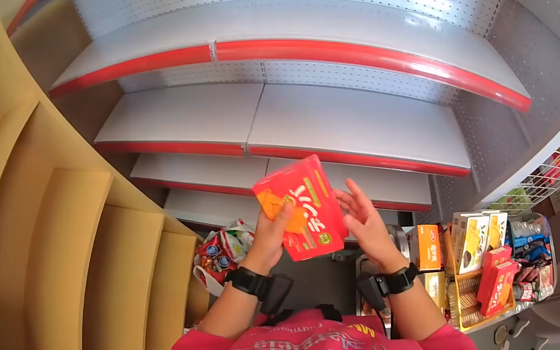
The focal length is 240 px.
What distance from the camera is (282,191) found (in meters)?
0.342

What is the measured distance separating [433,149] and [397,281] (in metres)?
0.464

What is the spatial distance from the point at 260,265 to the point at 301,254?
0.069 m

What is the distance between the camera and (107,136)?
78.3 cm

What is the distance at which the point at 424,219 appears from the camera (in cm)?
108.1

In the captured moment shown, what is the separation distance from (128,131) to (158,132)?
0.176 metres

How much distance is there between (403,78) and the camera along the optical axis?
26.69 inches

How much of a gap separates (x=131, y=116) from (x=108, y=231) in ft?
1.571

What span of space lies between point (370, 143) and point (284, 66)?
38.1cm

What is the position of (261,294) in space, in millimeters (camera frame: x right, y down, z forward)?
(-31, 190, 346)

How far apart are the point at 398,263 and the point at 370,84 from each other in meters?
0.627

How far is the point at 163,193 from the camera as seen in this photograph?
1.326 meters

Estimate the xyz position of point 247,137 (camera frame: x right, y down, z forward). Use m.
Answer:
(-0.092, -0.106, 0.678)

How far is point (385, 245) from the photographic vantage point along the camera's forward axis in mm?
318

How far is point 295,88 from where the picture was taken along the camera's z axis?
803mm

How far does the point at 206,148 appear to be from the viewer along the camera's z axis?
701mm

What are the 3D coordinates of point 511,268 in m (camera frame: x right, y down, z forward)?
(0.580, 0.229, 0.351)

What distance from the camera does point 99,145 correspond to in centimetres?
76.6
